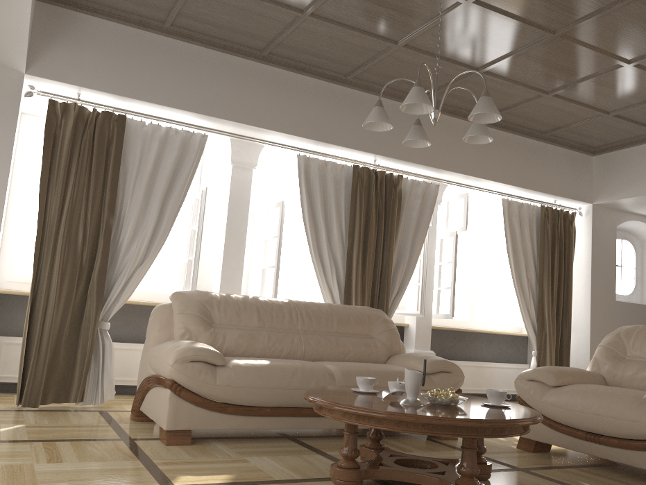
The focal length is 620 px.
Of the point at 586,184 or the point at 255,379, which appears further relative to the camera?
the point at 586,184

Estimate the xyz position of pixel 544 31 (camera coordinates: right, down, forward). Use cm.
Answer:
(156, -148, 430)

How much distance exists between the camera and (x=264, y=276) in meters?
5.74

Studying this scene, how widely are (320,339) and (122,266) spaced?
5.36 ft

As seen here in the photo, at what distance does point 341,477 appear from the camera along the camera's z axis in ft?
9.19

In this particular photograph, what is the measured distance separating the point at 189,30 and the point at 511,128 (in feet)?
11.1

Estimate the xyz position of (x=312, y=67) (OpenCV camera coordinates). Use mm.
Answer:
(-89, -1496, 5251)

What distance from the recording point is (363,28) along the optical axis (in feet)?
14.8

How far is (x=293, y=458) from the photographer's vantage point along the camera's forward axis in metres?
3.33

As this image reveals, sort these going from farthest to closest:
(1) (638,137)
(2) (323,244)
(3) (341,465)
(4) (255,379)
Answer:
(1) (638,137) > (2) (323,244) > (4) (255,379) > (3) (341,465)

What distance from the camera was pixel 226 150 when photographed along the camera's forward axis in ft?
18.5

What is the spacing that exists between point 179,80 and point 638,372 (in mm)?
3912

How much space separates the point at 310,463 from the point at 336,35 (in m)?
3.08

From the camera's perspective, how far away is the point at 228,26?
15.2ft

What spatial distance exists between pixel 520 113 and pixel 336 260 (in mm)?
2326

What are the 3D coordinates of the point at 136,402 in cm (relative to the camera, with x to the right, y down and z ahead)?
(-123, 105, 408)

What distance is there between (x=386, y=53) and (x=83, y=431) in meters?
3.44

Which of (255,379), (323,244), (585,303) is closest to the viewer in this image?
(255,379)

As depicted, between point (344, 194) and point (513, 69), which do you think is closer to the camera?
point (513, 69)

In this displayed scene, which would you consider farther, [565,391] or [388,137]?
[388,137]

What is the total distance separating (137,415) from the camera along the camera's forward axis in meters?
4.07

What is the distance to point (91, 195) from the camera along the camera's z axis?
15.0 feet

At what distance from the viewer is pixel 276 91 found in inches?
205
